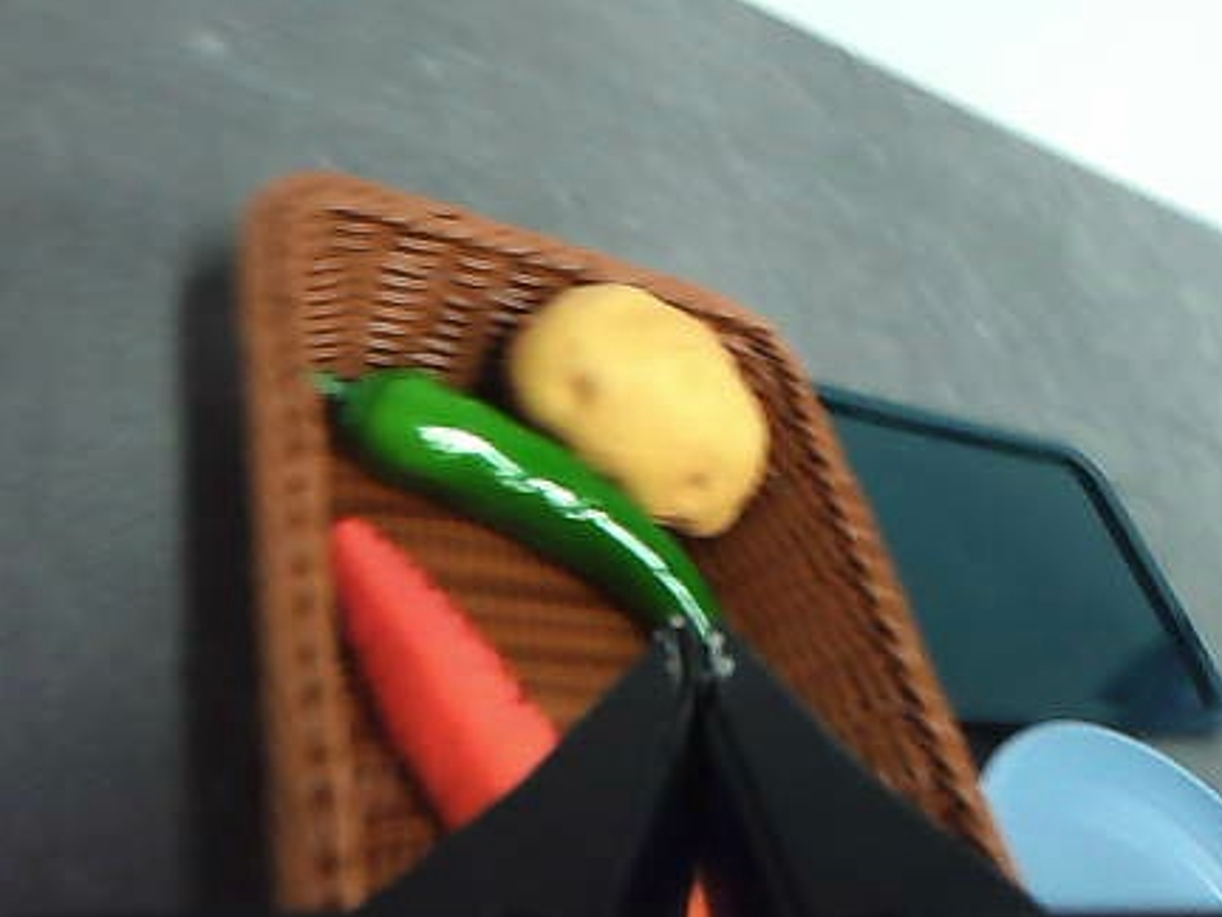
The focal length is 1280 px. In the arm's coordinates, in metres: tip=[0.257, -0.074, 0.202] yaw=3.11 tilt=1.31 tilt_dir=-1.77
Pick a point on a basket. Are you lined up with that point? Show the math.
Basket: pixel (304, 578)
Where the gripper would land if lowered straight down: below the picture
Offset right in the picture ~ -0.018 m
Offset up in the picture ~ 0.109 m
Picture right, in the arm's axes = (cos(yaw), sin(yaw)) = (cos(3.11), sin(3.11)) = (-1.000, 0.032)
Picture up, in the arm's axes = (-sin(yaw), cos(yaw)) = (-0.032, -1.000)
Move = offset right * picture right + offset up * picture up = -0.018 * (-1.000, 0.032) + 0.109 * (-0.032, -1.000) = (0.015, -0.110) m
New position = tip + move = (0.257, -0.074) + (0.015, -0.110) = (0.272, -0.184) m
Distance to move = sqrt(0.015**2 + (-0.110)**2) = 0.111 m
Lined up (within 0.02 m)? 0.111 >= 0.02, so no
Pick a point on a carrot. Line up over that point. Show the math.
Carrot: pixel (437, 697)
Where the gripper would land if lowered straight down: below the picture
Offset right in the picture ~ 0.023 m
Offset up in the picture ~ 0.116 m
Picture right, in the arm's axes = (cos(yaw), sin(yaw)) = (cos(3.11), sin(3.11)) = (-1.000, 0.032)
Picture up, in the arm's axes = (-sin(yaw), cos(yaw)) = (-0.032, -1.000)
Move = offset right * picture right + offset up * picture up = 0.023 * (-1.000, 0.032) + 0.116 * (-0.032, -1.000) = (-0.027, -0.115) m
New position = tip + move = (0.257, -0.074) + (-0.027, -0.115) = (0.230, -0.189) m
Distance to move = sqrt((-0.027)**2 + (-0.115)**2) = 0.118 m
Lined up before moving (within 0.02 m)? 0.118 >= 0.02, so no
